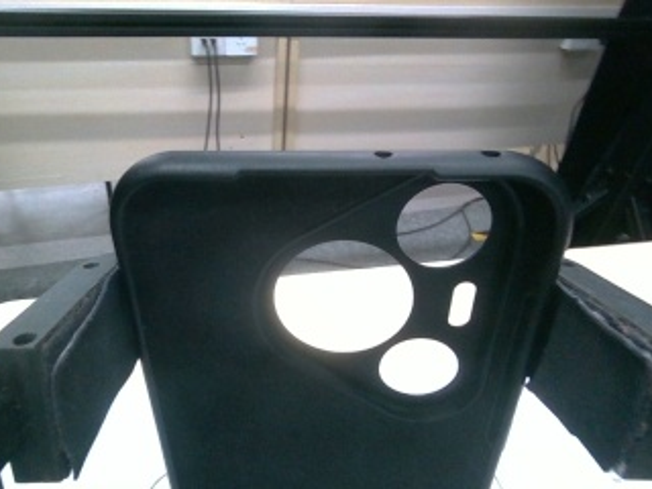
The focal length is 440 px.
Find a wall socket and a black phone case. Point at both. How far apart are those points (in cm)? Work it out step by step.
Wall socket: at (227, 49), depth: about 115.6 cm
Black phone case: at (282, 414), depth: about 9.1 cm
Gap across the image: about 56.2 cm
Depth gap = 115.6 - 9.1 = 106.5 cm
Straight-line distance = sqrt(gap across the image^2 + depth gap^2) = sqrt(56.2^2 + 106.5^2) = 120.4 cm
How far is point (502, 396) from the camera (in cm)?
9.0
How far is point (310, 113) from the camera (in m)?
1.340
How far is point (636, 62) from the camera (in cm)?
103.8
